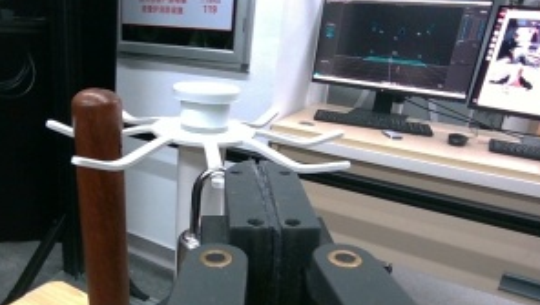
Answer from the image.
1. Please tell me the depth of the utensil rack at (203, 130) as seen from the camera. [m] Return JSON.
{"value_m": 0.16}
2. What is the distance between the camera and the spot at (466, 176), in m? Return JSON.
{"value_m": 1.22}
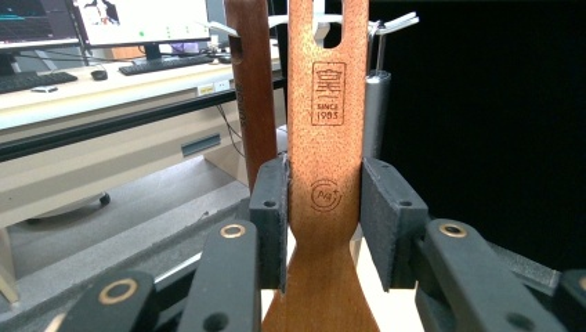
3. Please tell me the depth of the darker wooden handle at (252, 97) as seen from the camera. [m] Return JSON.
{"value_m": 0.13}
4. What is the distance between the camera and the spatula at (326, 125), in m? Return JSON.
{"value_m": 0.10}
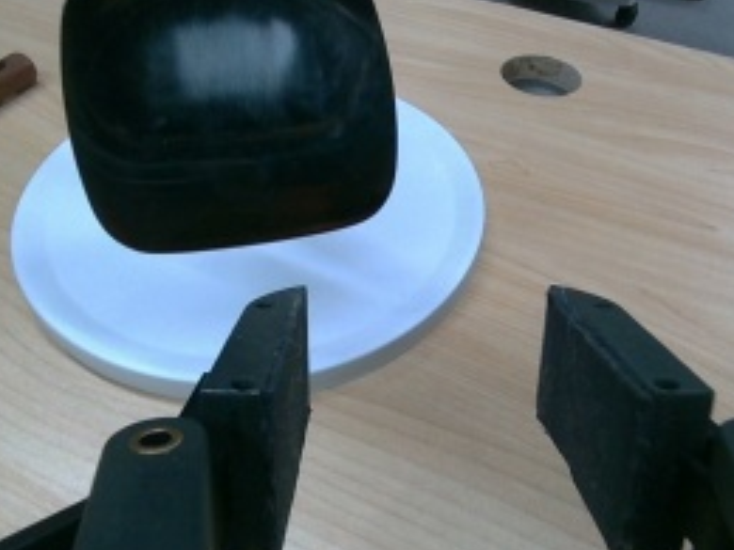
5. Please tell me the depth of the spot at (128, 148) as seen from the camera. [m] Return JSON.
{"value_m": 0.15}
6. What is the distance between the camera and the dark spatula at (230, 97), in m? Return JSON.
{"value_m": 0.15}
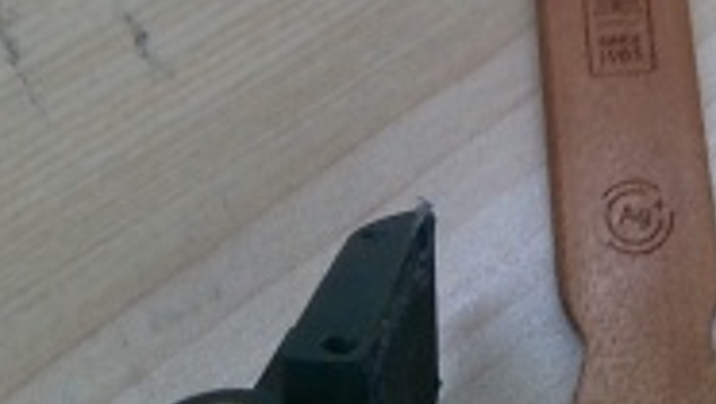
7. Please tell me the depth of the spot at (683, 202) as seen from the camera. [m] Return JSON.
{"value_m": 0.12}
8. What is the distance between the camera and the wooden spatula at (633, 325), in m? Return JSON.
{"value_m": 0.12}
